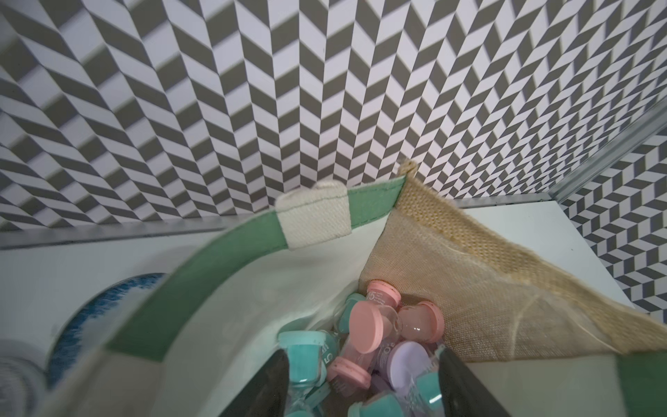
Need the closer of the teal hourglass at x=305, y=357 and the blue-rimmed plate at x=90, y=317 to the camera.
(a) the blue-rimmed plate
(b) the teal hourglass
(b)
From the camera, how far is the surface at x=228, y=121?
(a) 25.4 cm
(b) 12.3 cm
(a)
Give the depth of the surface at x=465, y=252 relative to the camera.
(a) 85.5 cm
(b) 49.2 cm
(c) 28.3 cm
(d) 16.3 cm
(d)
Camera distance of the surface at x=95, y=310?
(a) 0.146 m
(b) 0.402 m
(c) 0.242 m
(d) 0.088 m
(c)
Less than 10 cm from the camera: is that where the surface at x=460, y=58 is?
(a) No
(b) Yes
(a)
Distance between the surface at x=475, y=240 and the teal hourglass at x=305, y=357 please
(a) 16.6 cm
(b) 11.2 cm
(a)
